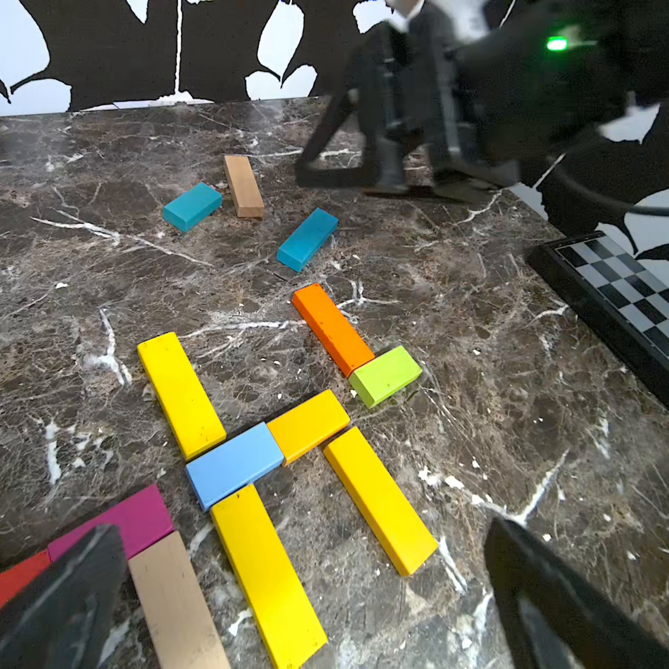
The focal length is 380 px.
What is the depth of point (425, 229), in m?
0.491
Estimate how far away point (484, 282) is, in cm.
45.4
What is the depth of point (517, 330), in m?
0.418
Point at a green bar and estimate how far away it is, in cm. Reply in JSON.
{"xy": [381, 377], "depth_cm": 31.8}
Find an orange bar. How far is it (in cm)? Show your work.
Location: (314, 303)
Endpoints: (304, 288), (360, 366)
Apparent span = √((360 - 304)² + (366 - 288)²) = 96 px
True span ≈ 8.7 cm
Depth = focal length × true span / apparent span = 380 × 8.7 / 96 = 34.4 cm
